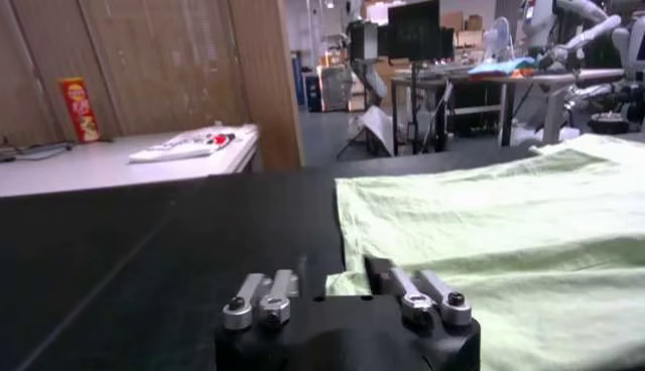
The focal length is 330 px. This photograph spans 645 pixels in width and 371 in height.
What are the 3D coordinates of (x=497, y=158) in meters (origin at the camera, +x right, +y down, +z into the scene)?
(0.285, -0.045, 0.537)

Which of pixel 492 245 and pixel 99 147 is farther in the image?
pixel 99 147

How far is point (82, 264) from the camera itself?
35.3cm

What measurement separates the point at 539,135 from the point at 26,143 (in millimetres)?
3174

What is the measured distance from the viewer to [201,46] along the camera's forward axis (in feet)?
4.106

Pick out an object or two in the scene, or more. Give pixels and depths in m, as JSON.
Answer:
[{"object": "shirt", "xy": [484, 211], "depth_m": 0.371}]

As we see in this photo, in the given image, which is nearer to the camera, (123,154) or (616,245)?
(616,245)

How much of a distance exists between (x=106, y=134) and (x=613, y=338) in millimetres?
1527

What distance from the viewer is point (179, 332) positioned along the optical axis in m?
0.246

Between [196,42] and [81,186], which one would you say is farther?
[196,42]

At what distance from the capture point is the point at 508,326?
21.8 centimetres

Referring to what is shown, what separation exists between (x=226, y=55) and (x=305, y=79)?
578.6cm

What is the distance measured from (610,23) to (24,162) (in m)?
2.998

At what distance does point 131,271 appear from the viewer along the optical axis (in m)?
0.331

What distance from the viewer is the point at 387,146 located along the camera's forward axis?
10.554 feet

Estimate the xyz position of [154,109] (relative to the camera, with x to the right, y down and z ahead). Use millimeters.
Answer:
(-651, -298, 1276)

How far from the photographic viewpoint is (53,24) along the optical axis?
127.2cm

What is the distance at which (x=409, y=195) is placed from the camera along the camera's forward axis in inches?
16.69
